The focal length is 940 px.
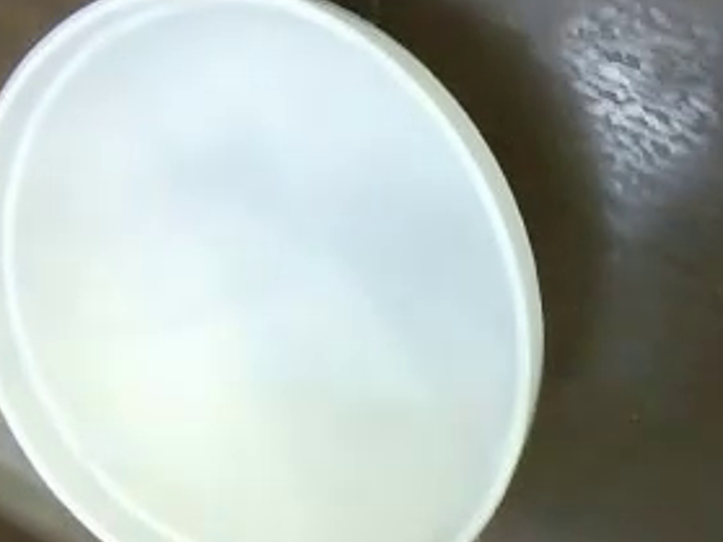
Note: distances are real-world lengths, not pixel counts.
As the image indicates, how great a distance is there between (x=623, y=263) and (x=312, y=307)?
0.07m

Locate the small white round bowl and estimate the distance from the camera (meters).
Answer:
(250,286), 0.206 meters

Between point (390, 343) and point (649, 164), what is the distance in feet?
0.20

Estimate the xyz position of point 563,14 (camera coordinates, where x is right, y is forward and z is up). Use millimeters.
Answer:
(38, 174, 49)

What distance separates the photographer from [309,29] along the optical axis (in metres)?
0.15

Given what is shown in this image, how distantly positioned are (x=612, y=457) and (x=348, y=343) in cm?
6.2

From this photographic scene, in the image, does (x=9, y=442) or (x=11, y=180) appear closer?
(x=11, y=180)

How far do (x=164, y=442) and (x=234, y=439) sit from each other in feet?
0.05

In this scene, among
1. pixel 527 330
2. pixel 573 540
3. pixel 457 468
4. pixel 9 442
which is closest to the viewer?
pixel 527 330

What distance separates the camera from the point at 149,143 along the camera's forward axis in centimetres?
19.4

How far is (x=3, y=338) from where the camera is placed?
0.18m

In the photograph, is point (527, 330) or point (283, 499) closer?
point (527, 330)

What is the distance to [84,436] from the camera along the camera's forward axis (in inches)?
7.51

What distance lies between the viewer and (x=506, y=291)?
139 millimetres

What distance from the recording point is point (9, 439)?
274mm

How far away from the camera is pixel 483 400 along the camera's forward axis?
15.6cm

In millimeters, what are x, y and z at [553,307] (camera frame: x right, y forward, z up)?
(39, 192, -7)

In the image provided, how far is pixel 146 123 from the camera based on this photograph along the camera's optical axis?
0.619 ft
